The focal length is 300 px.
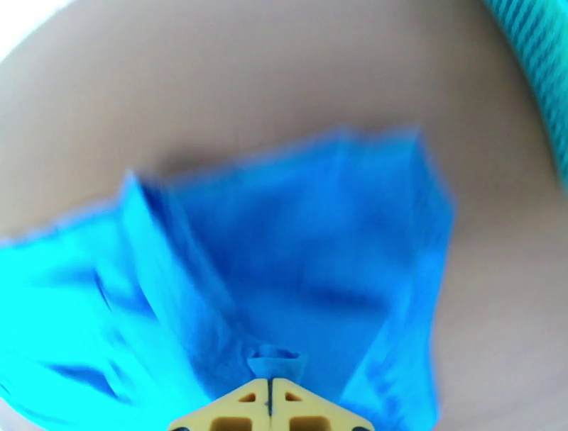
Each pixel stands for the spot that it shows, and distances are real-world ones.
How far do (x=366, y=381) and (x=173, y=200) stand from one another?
158 mm

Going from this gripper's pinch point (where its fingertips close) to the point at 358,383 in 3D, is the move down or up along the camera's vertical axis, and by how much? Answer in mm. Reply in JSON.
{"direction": "down", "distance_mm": 40}

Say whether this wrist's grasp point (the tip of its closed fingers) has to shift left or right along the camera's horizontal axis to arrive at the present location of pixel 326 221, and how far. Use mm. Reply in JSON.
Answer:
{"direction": "right", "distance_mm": 24}

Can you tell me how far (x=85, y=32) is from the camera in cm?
18.9

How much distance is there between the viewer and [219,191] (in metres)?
0.167

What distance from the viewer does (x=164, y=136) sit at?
0.581 ft

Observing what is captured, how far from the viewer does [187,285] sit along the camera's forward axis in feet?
0.532

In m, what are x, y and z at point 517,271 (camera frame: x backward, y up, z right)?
(-0.145, -0.025, 0.160)

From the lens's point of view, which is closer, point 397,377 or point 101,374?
point 397,377

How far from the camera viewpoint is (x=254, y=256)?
164 mm

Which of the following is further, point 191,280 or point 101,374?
point 101,374

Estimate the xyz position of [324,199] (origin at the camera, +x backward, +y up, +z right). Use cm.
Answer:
(-15.8, 1.9, 2.5)

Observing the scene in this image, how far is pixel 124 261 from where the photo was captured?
7.03 inches

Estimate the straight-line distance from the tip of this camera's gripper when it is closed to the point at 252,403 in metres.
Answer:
0.020

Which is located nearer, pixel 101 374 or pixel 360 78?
pixel 360 78

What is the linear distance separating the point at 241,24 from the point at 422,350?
244 mm

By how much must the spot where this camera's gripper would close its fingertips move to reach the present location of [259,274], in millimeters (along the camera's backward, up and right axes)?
(-74, 27, -12)

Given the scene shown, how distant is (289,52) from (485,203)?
0.507ft

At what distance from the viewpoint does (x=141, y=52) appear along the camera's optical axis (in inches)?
7.02

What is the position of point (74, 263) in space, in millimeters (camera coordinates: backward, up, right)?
(-187, -22, -153)

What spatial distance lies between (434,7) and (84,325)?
36.3 centimetres

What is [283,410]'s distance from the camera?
69mm

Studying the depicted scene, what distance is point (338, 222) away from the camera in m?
0.158

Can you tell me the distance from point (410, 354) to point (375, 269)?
59 mm
